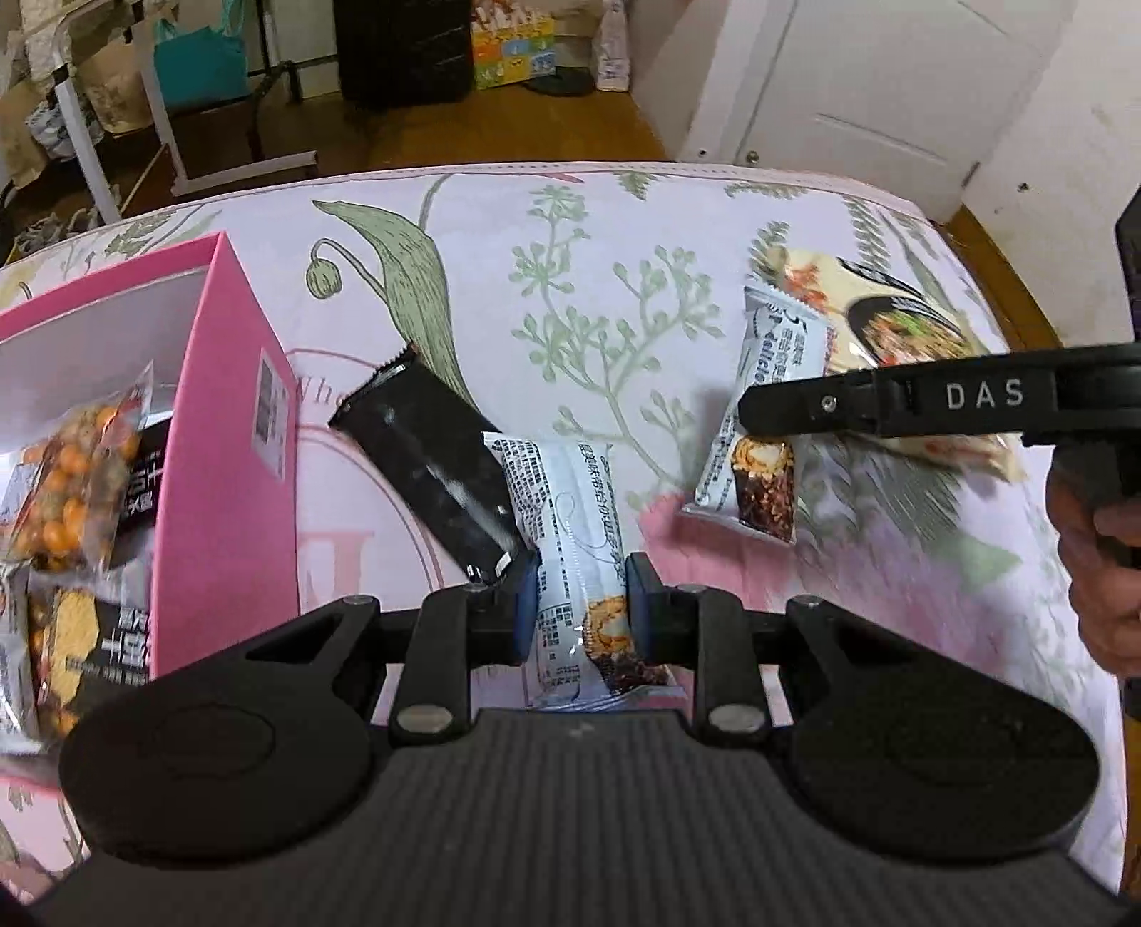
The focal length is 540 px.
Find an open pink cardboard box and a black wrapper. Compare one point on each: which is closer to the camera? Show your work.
Open pink cardboard box: at (213, 457), depth ≈ 14.7 cm
Black wrapper: at (428, 463), depth ≈ 23.0 cm
Depths: 14.7 < 23.0
Closer: open pink cardboard box
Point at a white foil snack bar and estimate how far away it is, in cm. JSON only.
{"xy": [581, 550], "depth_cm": 15.2}
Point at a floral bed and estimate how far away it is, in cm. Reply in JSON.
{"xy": [607, 236], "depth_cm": 33.7}
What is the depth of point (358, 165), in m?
1.053
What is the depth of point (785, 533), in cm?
18.0
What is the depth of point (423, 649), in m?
0.079
